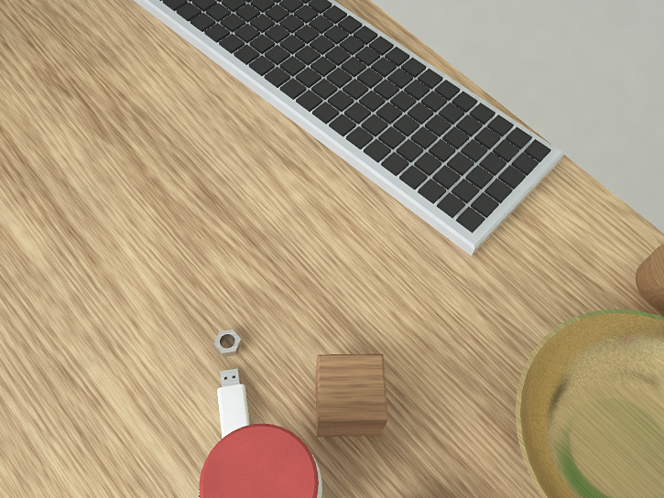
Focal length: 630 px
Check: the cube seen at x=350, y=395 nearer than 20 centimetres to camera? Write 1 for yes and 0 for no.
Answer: 0
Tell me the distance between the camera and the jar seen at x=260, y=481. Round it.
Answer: Depth: 30 centimetres.
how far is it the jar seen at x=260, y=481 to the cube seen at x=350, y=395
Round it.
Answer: roughly 10 centimetres
